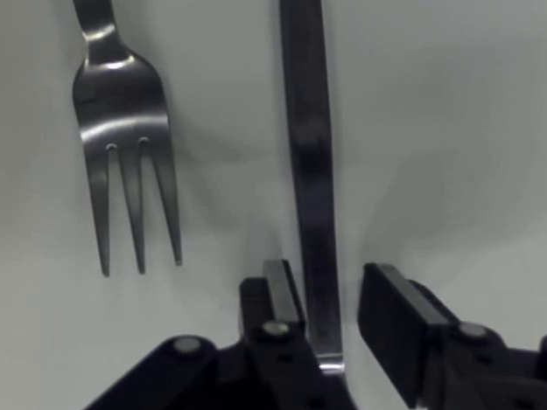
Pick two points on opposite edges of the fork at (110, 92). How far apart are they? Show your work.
Real size ≈ 2.5 cm
Opposite edges: (72, 99), (162, 84)
Size in pixels = √((162 − 72)² + (99 − 84)²) = 91 px
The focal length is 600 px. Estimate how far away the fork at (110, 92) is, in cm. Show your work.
Distance = focal length × real size ÷ size in pixels = 600 × 2.5 ÷ 91 = 16.5 cm
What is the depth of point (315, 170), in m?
0.17
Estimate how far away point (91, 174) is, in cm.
16.5
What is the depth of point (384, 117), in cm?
16.5
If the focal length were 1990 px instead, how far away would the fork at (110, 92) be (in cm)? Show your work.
Distance = focal length × real size ÷ size in pixels = 1990 × 2.5 ÷ 91 = 54.7 cm
